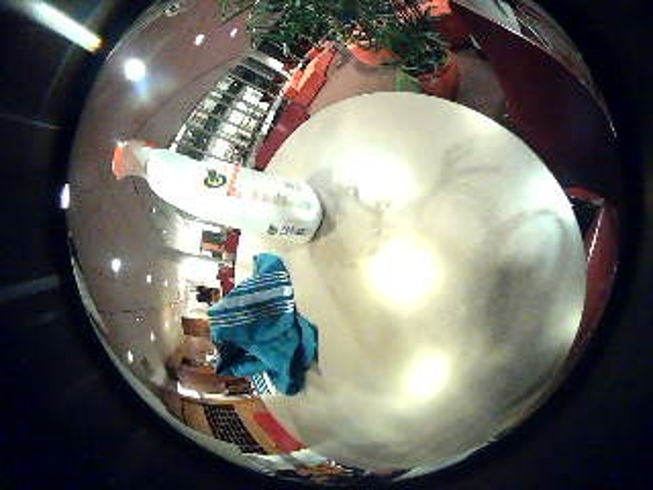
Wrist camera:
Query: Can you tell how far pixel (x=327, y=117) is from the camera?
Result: approx. 279 mm
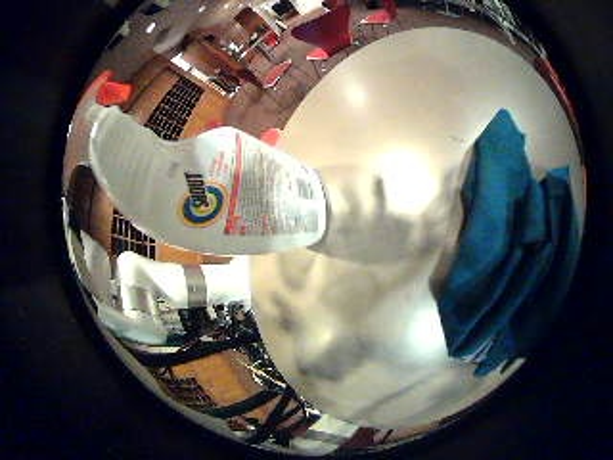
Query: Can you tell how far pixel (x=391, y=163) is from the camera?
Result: approx. 156 mm
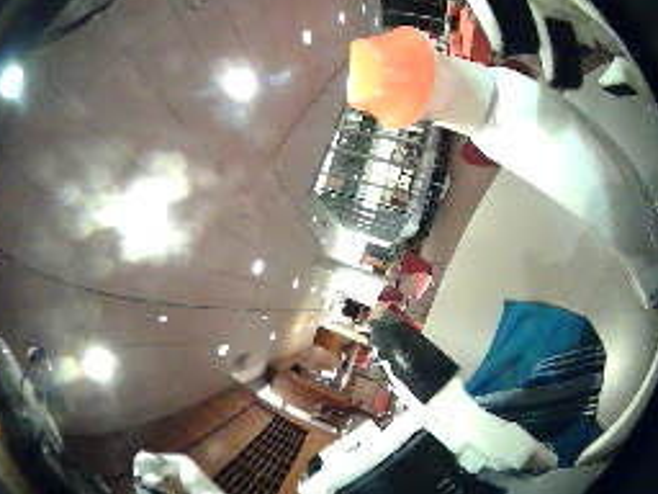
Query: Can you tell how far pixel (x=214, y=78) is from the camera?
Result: approx. 1450 mm
